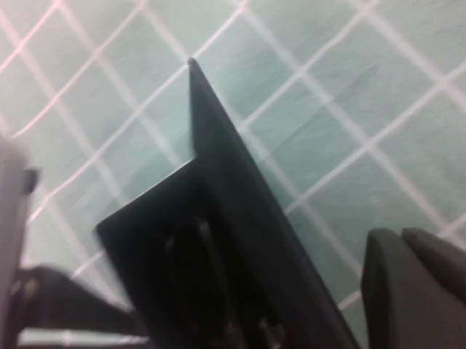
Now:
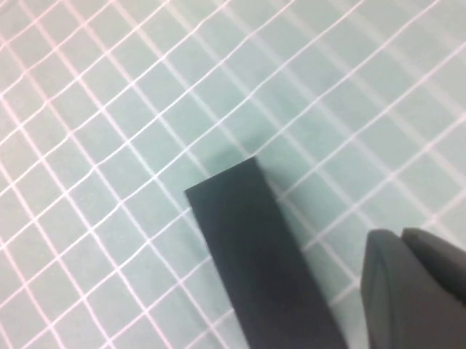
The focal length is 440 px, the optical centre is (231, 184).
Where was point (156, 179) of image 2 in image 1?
[94, 159]
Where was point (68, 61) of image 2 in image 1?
out of view
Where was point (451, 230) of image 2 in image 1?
out of view
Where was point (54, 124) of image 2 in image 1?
out of view
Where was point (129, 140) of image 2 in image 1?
[60, 96]
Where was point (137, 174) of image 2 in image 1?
[70, 150]
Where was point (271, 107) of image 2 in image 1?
[274, 29]
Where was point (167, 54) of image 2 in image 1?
out of view
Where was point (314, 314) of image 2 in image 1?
out of view
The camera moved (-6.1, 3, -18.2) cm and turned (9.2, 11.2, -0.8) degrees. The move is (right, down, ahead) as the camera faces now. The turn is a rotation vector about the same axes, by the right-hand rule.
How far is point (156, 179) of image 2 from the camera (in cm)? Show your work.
Match in image 1: (94, 159)
Lens distortion: small
With the camera's turn undone = (94, 159) rotated by (-9.2, -11.2, 0.8) degrees = (-9, 228)
Parallax in x = -9 - 156 = -165 px
Pixels from centre = -9 - 231 = -240 px
Depth = (focal length * move right - pixels from centre * move ahead) / parallax = (440 * (-6.1) - (-240) * (-18.2)) / (-165) = (-2684 - 4368) / (-165) = -7052 / (-165) = 42.7 cm
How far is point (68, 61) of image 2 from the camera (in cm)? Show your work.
Match in image 1: out of view, so can't triangulate
Estimated depth ~ 49.4 cm
